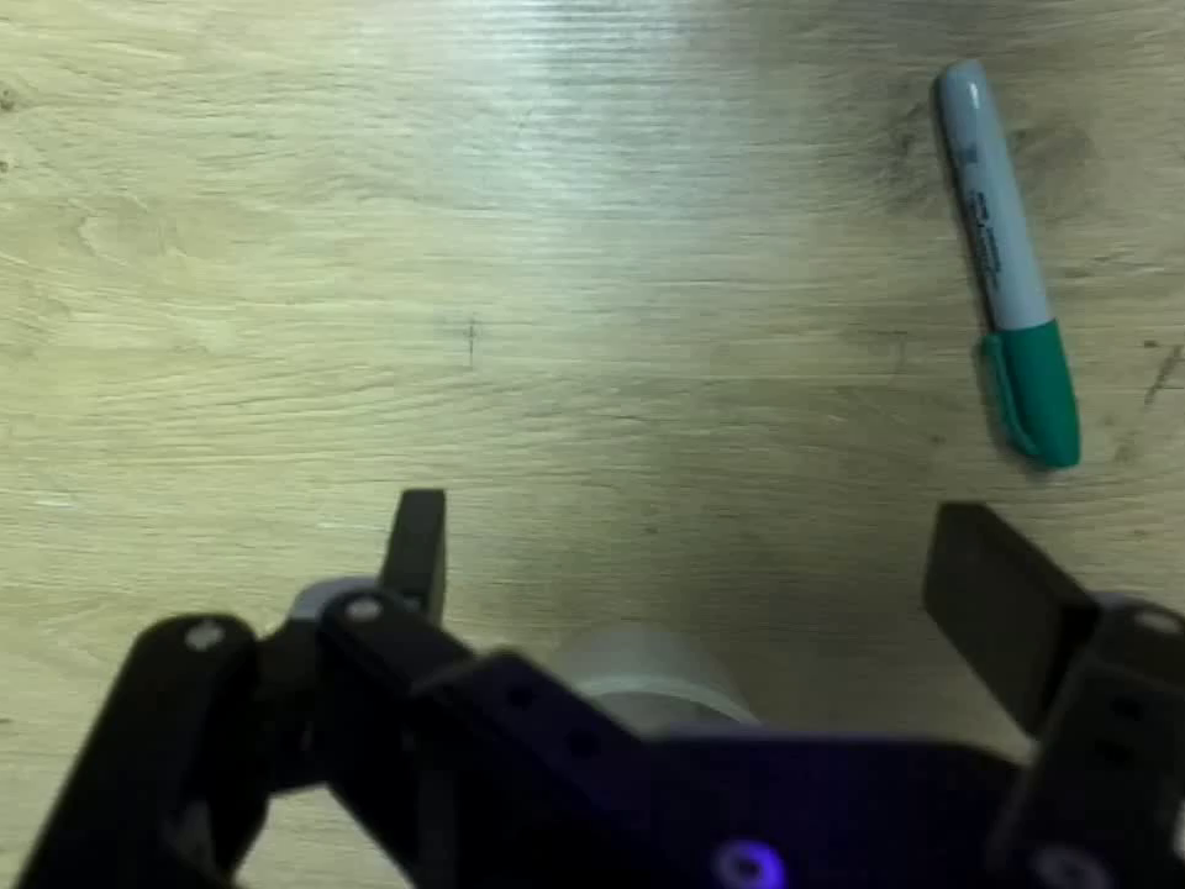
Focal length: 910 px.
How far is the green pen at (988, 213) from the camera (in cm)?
29.5
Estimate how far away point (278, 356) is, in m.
0.344
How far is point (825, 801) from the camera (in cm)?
8.6
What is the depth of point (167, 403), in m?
0.355
